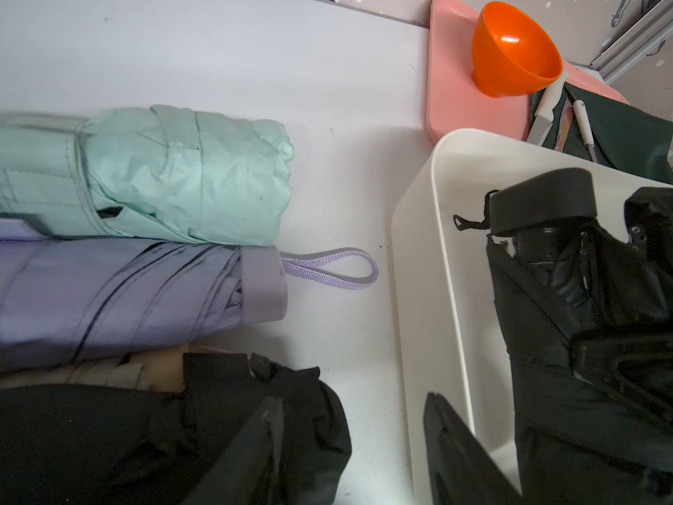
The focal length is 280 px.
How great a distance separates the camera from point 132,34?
23.6 cm

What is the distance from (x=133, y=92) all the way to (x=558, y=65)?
0.431 meters

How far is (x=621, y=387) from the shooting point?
0.114m

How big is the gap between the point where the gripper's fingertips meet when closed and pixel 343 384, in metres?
0.096

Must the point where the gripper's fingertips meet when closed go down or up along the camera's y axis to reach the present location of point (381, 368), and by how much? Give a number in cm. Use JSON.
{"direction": "down", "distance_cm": 2.7}

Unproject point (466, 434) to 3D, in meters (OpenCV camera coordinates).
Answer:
(0.034, 0.044, 0.072)

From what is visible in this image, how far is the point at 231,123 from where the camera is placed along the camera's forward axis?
14.4cm

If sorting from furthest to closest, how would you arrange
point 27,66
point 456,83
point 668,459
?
1. point 456,83
2. point 27,66
3. point 668,459

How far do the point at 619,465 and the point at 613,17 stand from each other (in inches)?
27.54

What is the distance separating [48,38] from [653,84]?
831 millimetres

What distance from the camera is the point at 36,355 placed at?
0.117m

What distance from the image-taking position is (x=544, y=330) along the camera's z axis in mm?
137

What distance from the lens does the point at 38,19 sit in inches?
8.57

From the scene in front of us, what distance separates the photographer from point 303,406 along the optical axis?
5.11 inches

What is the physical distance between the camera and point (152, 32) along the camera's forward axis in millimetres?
241

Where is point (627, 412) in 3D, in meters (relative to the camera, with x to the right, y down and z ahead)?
(0.123, 0.063, 0.113)

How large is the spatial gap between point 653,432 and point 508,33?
398 millimetres

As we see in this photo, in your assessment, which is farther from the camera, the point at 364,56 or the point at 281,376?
the point at 364,56

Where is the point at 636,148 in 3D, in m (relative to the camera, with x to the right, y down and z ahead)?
(0.434, -0.140, 0.375)

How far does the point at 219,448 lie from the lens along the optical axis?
0.108 m

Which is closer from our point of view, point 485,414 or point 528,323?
point 528,323

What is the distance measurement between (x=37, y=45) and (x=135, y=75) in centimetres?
6.1

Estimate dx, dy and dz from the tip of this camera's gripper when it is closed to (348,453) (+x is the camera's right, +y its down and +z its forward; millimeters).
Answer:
(0, 37, 35)

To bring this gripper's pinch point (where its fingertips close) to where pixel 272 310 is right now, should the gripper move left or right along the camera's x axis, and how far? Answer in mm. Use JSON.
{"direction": "left", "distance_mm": 40}

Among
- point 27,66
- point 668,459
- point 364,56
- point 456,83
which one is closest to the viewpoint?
point 668,459

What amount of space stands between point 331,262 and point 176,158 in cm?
11.6

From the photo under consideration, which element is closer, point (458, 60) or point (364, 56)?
point (364, 56)
